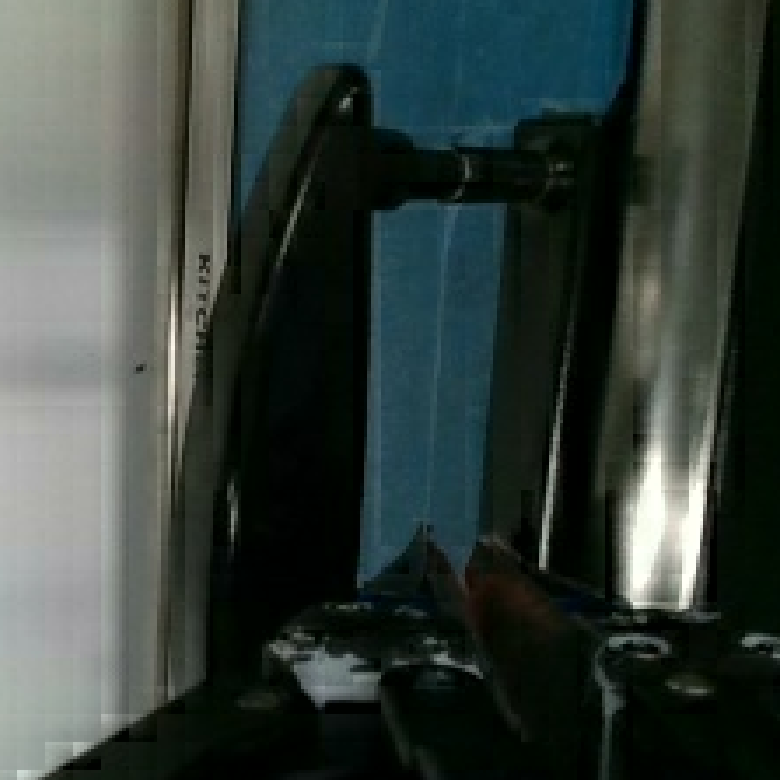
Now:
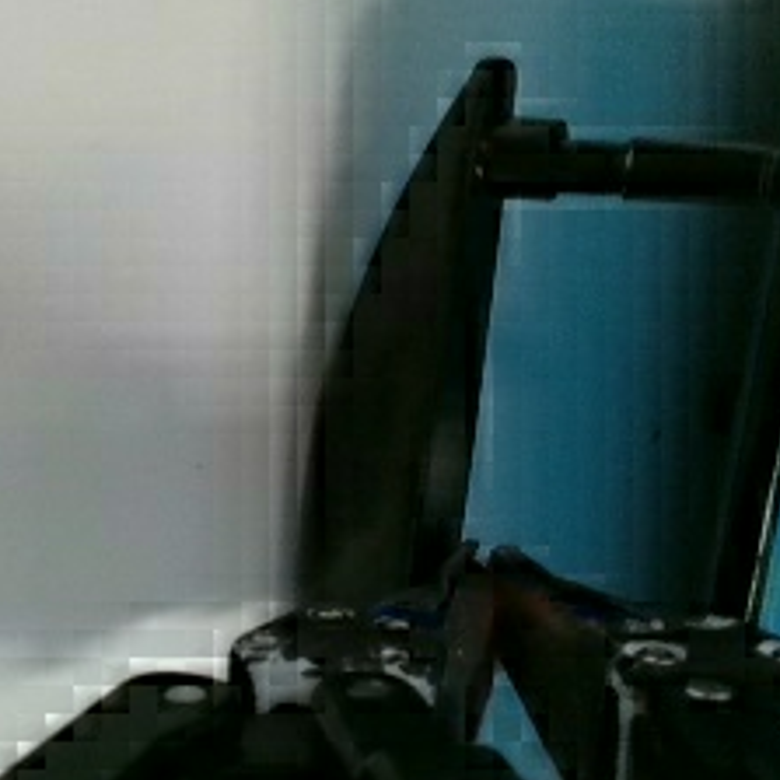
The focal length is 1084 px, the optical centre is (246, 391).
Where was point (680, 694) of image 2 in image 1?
on the gripper
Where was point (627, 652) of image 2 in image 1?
on the gripper
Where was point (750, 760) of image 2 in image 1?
on the gripper
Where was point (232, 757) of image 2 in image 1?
on the gripper
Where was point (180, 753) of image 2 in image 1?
on the gripper
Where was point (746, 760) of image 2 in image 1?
on the gripper
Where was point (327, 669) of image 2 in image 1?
on the gripper
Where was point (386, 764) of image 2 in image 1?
on the gripper
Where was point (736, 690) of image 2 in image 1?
on the gripper
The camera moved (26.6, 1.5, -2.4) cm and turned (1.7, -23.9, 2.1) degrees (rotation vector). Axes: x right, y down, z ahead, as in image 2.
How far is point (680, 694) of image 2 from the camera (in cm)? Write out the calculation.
In image 1: it moves with the camera, so can't triangulate
Estimated depth ≈ 11.2 cm
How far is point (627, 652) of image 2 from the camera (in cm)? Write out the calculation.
In image 1: it moves with the camera, so can't triangulate
Estimated depth ≈ 12.4 cm
